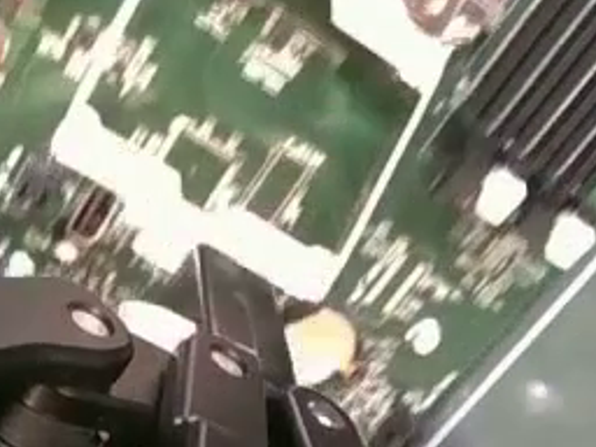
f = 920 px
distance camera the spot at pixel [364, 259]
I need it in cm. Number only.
22.1
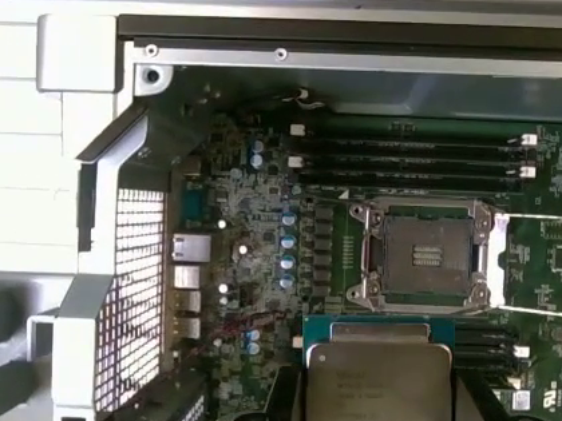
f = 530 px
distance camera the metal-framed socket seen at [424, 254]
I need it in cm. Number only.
34.1
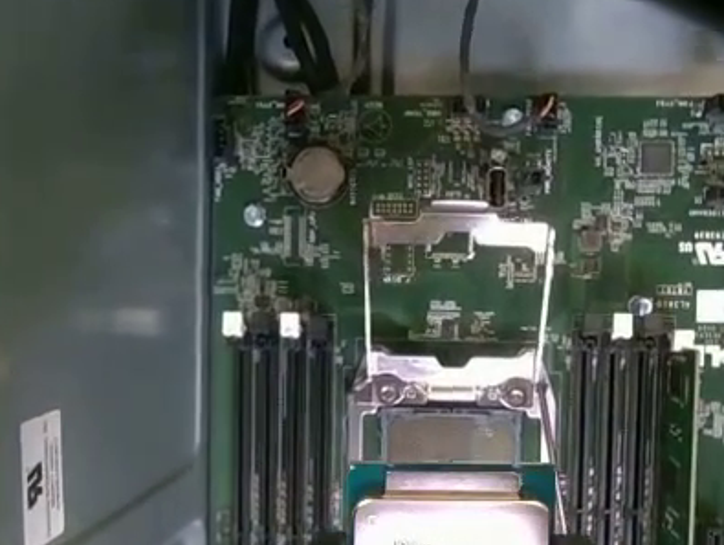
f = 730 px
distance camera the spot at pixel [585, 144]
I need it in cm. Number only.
26.3
